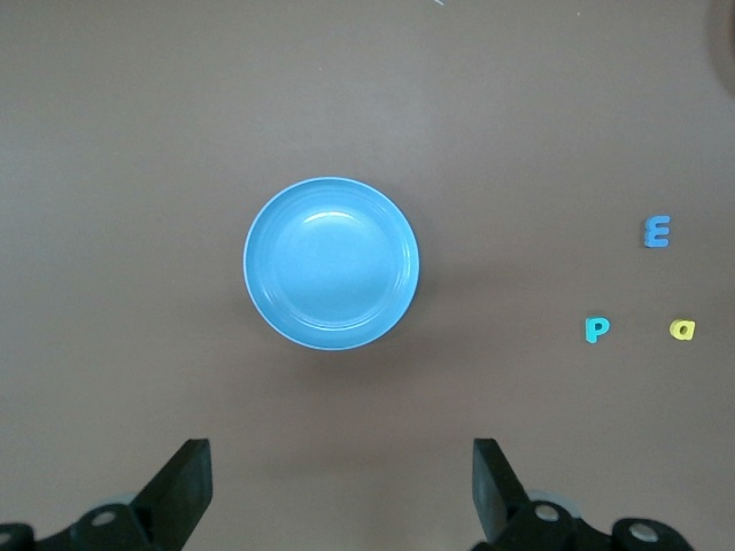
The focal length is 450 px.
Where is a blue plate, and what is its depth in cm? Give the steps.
Location: (331, 263)
Edge pixels: (242, 263), (419, 263)
Size in the image = 419 - 242 = 177 px
Physical size: about 19.8 cm
Depth = focal length * physical size / size in the image = 450 * 19.8 / 177 = 50.3 cm
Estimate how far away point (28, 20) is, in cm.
46.9
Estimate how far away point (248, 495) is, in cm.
57.8
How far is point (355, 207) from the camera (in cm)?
50.5
